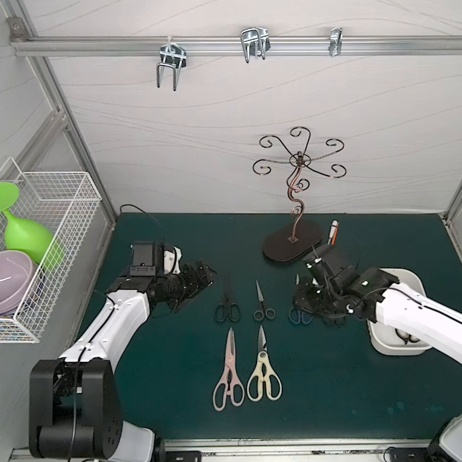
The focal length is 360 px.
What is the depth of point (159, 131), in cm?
103.0
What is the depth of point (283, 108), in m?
0.96
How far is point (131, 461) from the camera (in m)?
0.60
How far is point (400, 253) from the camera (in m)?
1.14
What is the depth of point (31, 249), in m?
0.64
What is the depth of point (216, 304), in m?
1.00
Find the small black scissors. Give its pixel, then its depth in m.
(270, 313), 0.994 m
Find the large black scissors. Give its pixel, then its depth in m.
(229, 309), 0.997 m
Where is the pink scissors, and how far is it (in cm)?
(232, 386), 86.4 cm
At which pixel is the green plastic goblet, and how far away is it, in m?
(46, 250), 0.627 m
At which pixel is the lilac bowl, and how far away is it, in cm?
(4, 279), 64.6 cm
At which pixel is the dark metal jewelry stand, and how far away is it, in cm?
(293, 242), 114.7 cm
